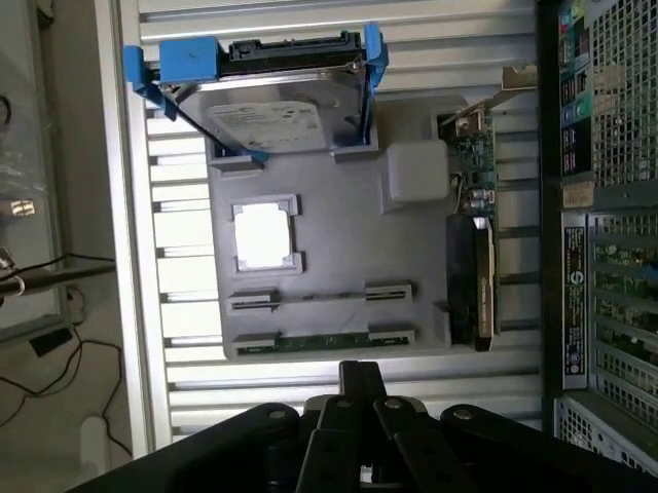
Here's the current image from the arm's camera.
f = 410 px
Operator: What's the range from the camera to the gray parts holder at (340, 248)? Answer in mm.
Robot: about 335 mm
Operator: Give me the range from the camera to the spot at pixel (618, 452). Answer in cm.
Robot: about 26.1 cm
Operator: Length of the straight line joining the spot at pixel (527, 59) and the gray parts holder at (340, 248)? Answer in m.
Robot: about 0.220 m
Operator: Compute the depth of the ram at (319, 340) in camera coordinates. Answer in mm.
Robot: about 330 mm
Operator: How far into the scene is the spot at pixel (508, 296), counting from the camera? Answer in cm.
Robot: about 34.1 cm
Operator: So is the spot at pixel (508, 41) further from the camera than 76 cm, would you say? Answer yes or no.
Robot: no
